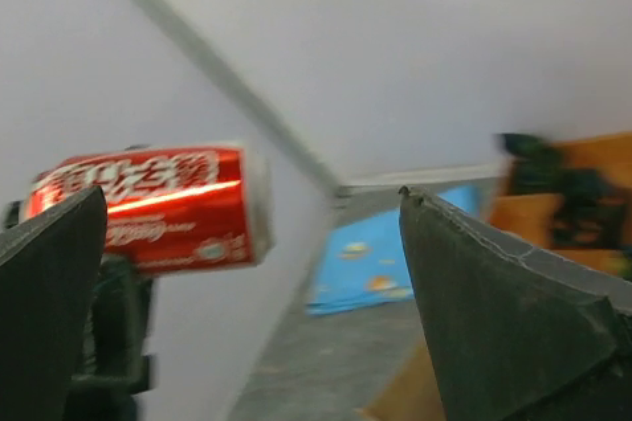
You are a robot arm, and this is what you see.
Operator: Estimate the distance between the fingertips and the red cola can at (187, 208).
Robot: Looks like 89 mm.
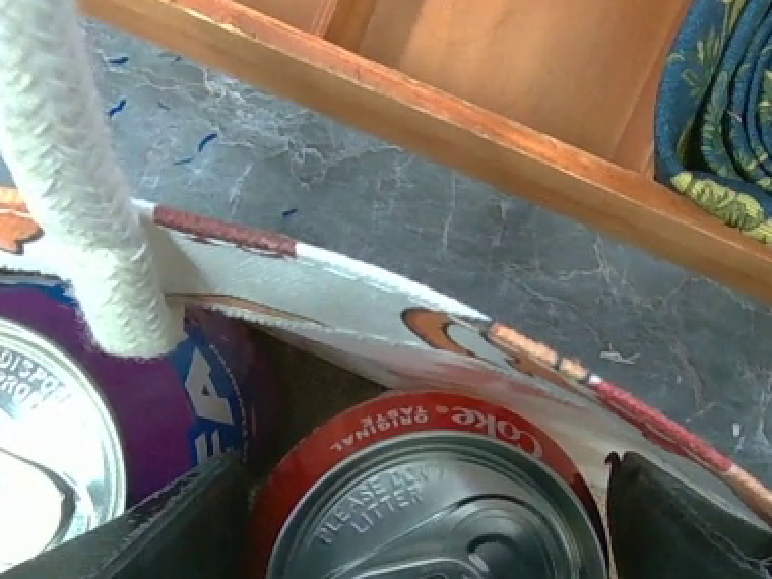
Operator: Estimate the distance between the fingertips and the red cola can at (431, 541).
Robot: Looks like 28 mm.
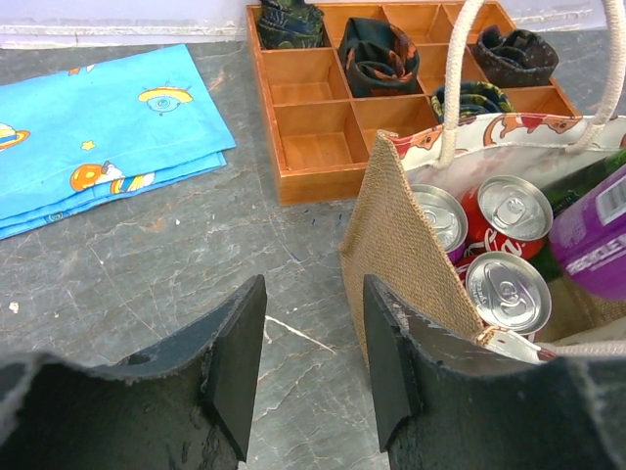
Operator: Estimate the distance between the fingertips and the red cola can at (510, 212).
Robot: Looks like 174 mm.
